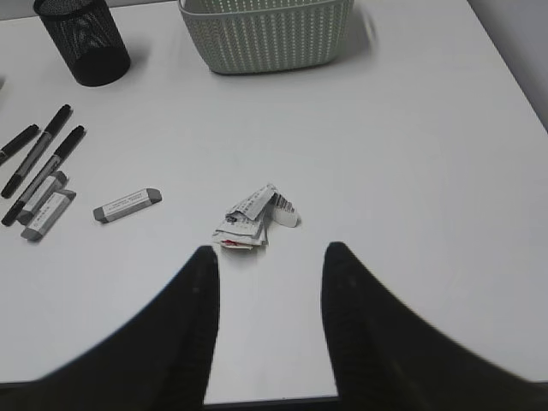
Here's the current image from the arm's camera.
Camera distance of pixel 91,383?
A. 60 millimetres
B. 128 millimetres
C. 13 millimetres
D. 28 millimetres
A
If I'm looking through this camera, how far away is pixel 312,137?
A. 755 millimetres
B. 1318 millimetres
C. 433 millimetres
C
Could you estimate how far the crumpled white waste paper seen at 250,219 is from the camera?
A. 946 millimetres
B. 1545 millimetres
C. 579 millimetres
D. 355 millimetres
D
